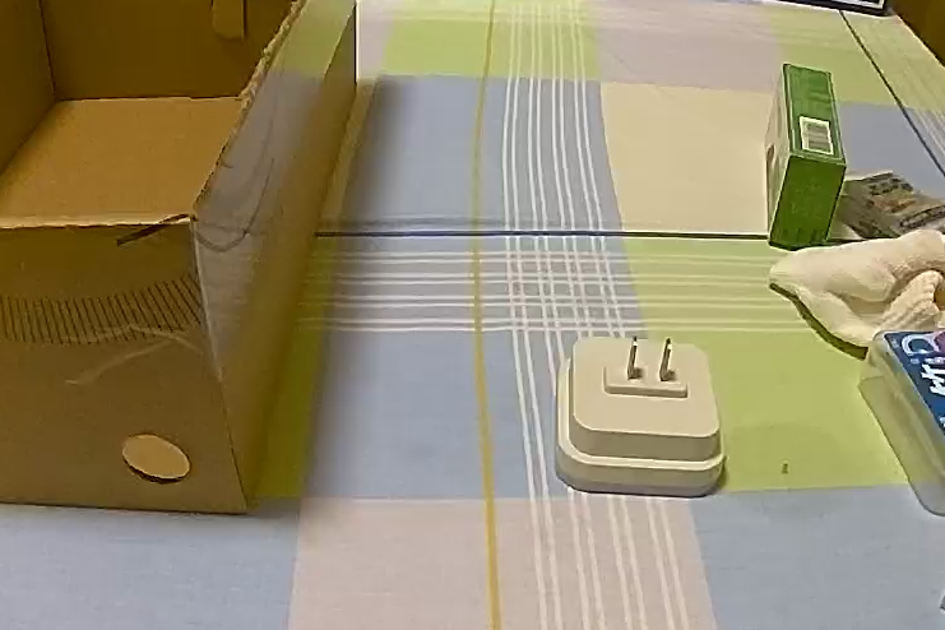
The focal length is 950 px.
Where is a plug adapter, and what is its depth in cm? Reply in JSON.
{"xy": [643, 415], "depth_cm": 35.3}
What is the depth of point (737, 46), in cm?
67.0
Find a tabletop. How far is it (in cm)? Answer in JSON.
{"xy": [499, 610], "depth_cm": 32.1}
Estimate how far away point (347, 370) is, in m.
0.393
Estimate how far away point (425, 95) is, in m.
0.564
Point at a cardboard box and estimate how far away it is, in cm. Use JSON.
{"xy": [31, 301], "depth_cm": 24.9}
